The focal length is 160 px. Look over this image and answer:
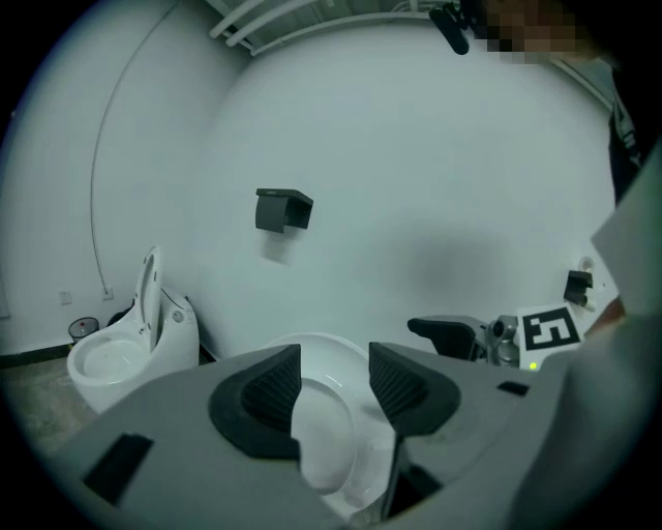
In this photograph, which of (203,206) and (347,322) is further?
(203,206)

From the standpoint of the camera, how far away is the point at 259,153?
616mm

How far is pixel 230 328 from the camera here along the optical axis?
2.438 ft

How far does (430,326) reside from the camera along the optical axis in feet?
0.643

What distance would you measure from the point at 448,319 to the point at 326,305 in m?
0.399

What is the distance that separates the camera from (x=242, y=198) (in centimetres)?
65.7

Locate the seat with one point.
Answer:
[329, 420]

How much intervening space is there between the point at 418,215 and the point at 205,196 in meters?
1.167

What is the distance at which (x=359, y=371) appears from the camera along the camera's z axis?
0.705 feet

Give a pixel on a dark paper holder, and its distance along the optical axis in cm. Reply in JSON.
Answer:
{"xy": [281, 208], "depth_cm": 45.0}

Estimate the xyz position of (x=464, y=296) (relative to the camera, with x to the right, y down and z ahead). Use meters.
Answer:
(0.393, 0.095, 0.376)

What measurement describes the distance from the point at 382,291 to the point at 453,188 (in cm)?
38.6

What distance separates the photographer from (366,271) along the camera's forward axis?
479mm

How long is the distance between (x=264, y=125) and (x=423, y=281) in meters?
0.997

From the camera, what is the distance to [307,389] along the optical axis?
0.803 feet

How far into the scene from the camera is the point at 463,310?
37.7cm

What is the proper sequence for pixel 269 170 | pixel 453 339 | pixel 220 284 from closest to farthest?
pixel 453 339 → pixel 269 170 → pixel 220 284

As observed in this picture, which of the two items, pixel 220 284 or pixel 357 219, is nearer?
pixel 357 219

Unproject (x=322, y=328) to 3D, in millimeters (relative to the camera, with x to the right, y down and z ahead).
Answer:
(-36, 235, 544)
